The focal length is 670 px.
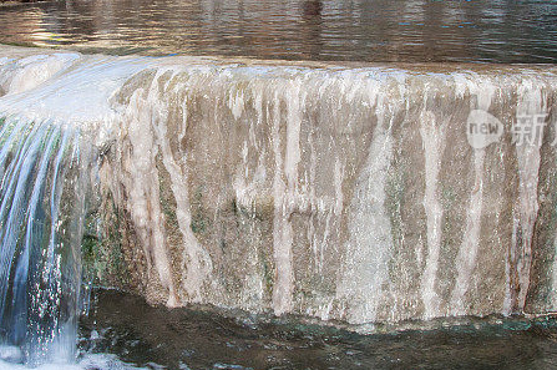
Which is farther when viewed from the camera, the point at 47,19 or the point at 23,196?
the point at 47,19

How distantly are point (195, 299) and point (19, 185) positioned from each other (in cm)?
70

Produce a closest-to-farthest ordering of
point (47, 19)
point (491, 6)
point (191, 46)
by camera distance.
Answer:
point (191, 46), point (47, 19), point (491, 6)

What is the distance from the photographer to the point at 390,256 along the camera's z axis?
2142 mm

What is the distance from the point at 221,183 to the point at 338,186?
375 mm

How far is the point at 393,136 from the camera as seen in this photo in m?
2.03

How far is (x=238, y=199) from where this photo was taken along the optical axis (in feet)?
7.13

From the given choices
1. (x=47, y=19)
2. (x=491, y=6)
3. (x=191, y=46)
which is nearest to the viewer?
(x=191, y=46)

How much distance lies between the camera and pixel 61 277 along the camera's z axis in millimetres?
2222

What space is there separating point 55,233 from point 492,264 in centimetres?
140

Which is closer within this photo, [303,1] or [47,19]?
[47,19]

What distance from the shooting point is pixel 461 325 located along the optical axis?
2.20 m

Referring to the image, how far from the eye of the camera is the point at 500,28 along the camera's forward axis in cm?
433

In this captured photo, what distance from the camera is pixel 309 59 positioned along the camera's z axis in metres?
2.72

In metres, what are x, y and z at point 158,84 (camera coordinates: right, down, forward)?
(-0.40, -0.33, 2.20)

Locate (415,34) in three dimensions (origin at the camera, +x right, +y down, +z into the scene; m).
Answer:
(0.81, -0.89, 3.97)

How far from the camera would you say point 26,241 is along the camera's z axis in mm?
2210

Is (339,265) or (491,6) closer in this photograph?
(339,265)

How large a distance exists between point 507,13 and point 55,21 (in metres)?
3.58

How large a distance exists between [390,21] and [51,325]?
136 inches

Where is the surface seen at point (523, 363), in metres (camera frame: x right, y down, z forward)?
(0.71, 0.51, 2.04)

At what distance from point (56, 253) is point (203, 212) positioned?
51 cm

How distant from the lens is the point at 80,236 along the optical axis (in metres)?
2.26
